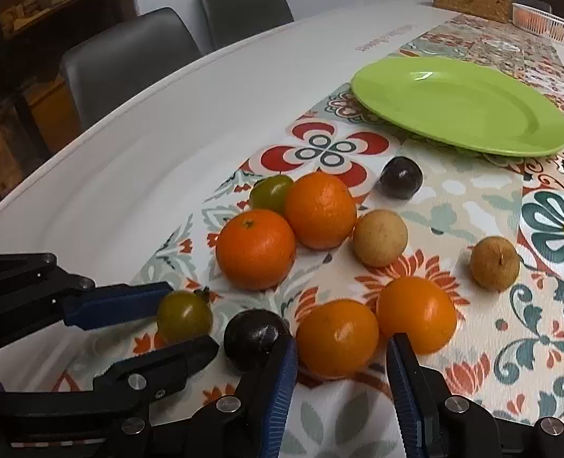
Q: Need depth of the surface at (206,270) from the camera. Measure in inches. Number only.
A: 7.1
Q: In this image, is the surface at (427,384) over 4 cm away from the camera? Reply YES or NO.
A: YES
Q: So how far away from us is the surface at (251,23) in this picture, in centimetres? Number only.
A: 100.1
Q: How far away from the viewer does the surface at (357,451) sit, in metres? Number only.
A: 0.104
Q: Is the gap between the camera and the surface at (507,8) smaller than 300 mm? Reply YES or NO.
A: NO
